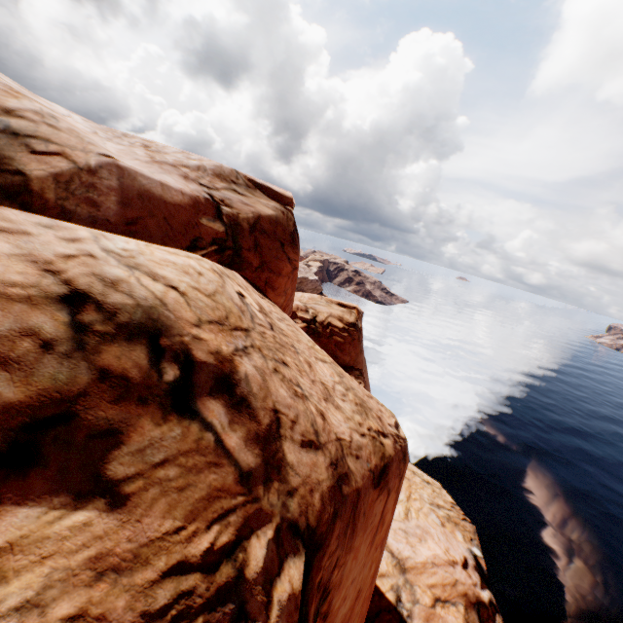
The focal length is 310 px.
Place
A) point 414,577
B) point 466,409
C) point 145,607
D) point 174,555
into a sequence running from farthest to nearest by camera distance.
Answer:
point 466,409, point 414,577, point 174,555, point 145,607

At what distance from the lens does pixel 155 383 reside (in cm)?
367

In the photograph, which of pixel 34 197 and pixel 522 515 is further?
pixel 522 515

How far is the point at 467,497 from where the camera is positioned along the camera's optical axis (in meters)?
38.4

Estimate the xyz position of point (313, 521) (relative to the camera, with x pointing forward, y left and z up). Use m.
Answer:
(4.62, -0.04, -3.11)

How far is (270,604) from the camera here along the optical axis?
338 cm

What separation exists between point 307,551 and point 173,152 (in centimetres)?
1279

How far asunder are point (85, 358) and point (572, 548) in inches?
2051

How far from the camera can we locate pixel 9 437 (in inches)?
102

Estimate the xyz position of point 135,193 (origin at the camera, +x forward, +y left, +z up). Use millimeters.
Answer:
(7785, 4391, 2956)

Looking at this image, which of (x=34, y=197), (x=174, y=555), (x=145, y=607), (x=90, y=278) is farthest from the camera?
(x=34, y=197)

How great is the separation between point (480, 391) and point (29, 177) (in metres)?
79.6

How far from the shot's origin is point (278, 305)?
13.1 metres

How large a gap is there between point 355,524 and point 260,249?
8905mm

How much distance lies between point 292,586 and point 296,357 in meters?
4.60

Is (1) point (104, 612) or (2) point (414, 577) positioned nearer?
(1) point (104, 612)

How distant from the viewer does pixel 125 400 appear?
3328mm

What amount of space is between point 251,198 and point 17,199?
8.16 m

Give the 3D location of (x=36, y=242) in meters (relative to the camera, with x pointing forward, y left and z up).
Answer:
(3.69, 3.26, 0.81)

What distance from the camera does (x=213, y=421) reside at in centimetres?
404

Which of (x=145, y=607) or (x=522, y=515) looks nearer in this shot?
(x=145, y=607)

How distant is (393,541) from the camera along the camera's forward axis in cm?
1327

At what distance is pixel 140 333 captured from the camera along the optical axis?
3.81 meters
